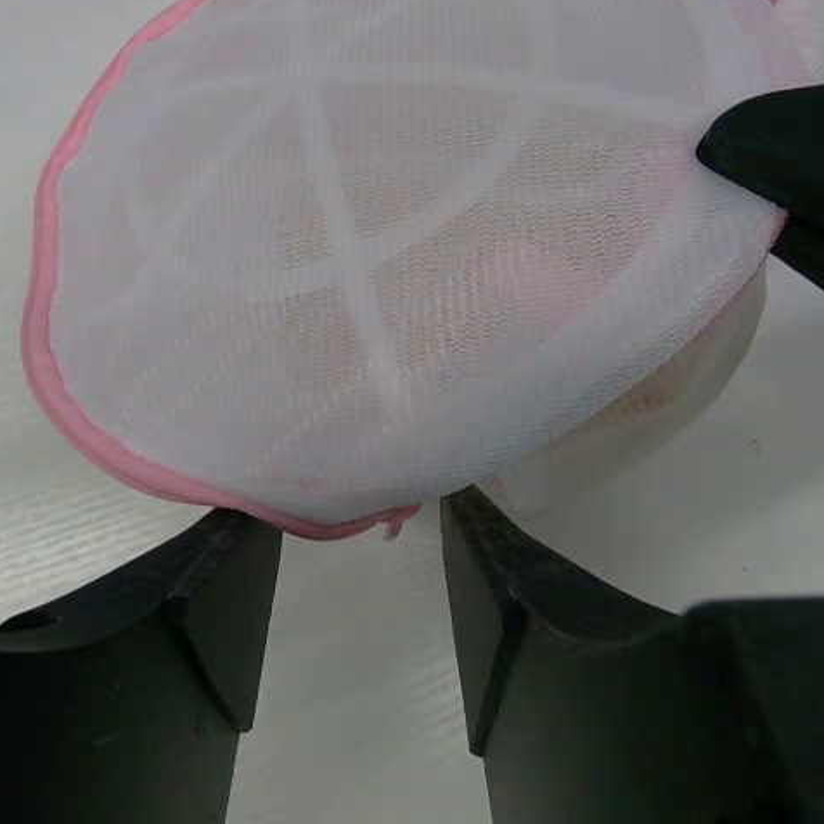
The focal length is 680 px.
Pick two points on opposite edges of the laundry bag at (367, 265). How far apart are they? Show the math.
True span ~ 13.8 cm
Opposite edges: (33, 265), (759, 265)
Apparent span = 759 - 33 = 726 px
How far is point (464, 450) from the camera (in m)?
0.107
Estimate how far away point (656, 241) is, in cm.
10.2
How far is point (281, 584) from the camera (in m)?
0.227
